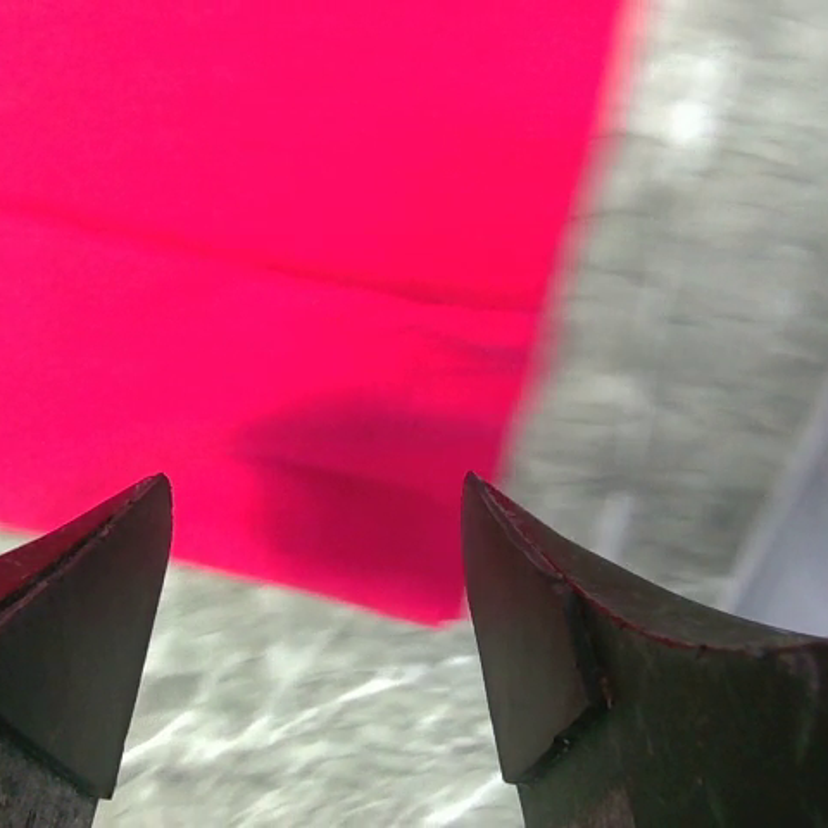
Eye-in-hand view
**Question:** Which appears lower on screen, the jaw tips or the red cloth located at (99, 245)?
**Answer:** the jaw tips

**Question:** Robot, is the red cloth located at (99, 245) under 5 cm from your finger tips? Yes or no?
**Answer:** no

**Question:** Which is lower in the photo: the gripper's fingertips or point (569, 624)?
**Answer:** point (569, 624)

